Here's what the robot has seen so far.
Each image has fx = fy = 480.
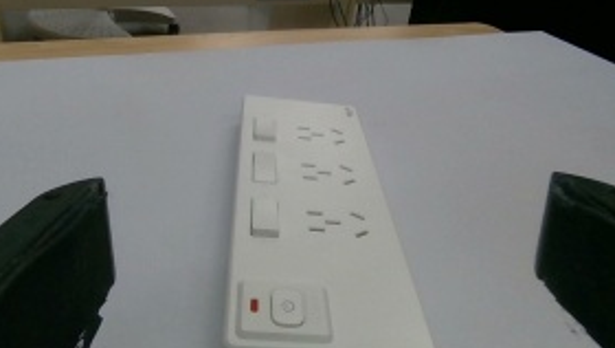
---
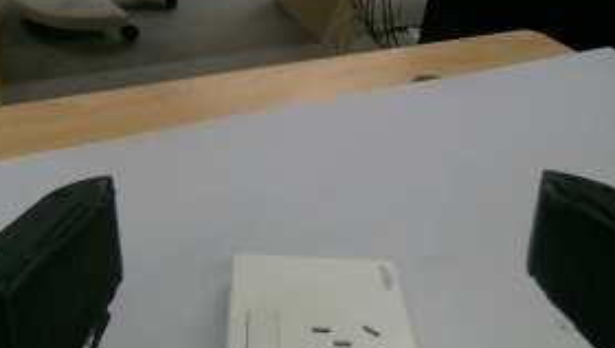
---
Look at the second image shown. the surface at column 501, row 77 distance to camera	48 centimeters.
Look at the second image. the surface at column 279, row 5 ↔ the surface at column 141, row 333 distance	208 centimeters.
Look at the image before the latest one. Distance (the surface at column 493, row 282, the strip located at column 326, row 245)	10 centimeters.
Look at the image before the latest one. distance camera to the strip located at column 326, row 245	24 centimeters.
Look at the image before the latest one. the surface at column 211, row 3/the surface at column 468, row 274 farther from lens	The surface at column 211, row 3.
